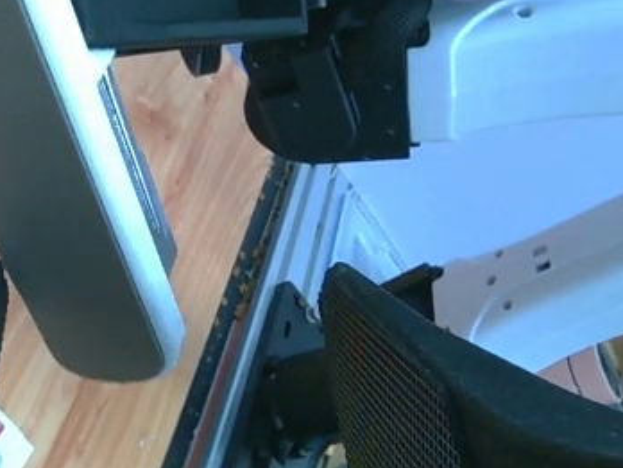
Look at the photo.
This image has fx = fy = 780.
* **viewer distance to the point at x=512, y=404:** 8.6 centimeters
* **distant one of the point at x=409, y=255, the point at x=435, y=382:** The point at x=409, y=255
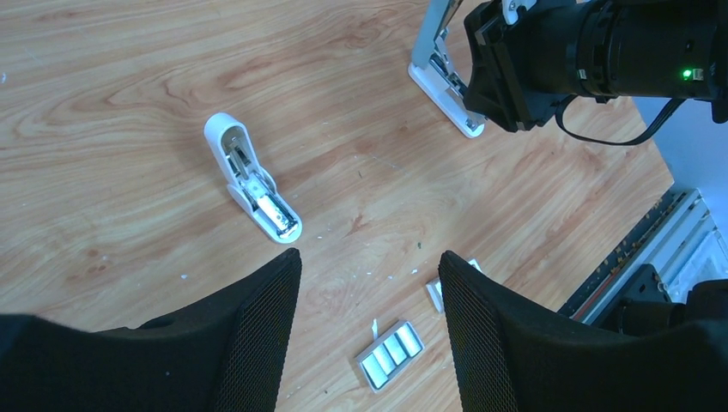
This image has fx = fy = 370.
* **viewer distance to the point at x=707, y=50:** 17.2 centimeters
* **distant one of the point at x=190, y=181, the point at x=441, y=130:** The point at x=441, y=130
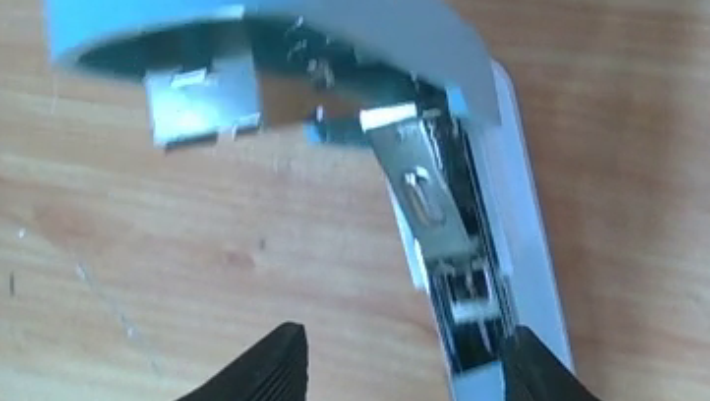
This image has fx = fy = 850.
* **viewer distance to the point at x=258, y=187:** 21.3 centimeters
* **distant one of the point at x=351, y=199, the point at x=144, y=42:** The point at x=351, y=199
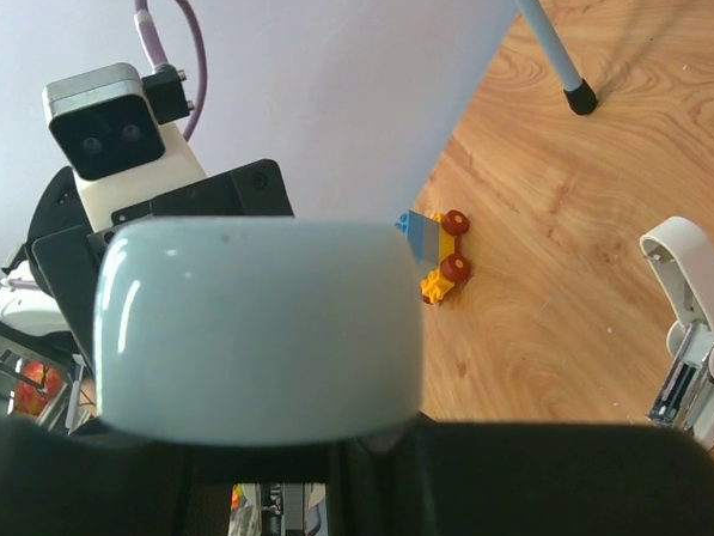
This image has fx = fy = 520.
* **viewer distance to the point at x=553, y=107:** 50.0 centimeters
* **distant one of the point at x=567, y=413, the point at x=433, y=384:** The point at x=433, y=384
